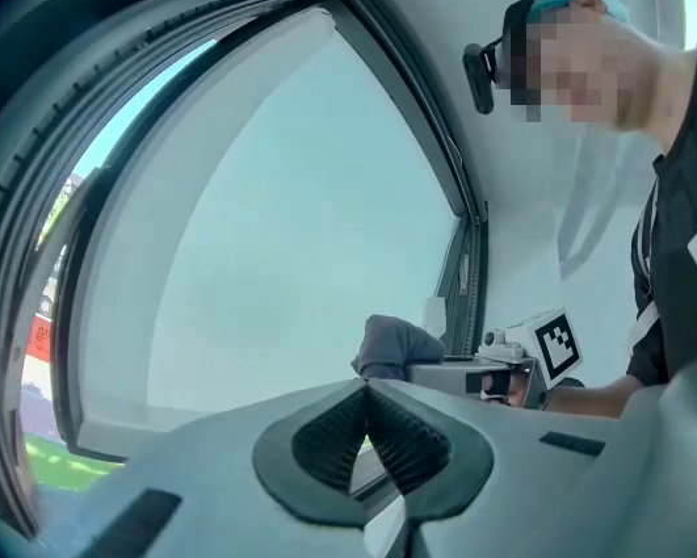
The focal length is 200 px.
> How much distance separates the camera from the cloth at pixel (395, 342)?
around 16.9 centimeters
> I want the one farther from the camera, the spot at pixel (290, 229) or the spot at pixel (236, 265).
the spot at pixel (290, 229)
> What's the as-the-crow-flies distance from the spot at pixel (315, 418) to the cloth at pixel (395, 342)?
around 11.7 centimeters
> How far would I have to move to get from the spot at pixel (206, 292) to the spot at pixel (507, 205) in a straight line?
around 94.9 centimeters
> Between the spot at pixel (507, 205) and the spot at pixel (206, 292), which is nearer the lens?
the spot at pixel (206, 292)
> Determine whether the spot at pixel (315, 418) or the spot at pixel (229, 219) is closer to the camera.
the spot at pixel (315, 418)
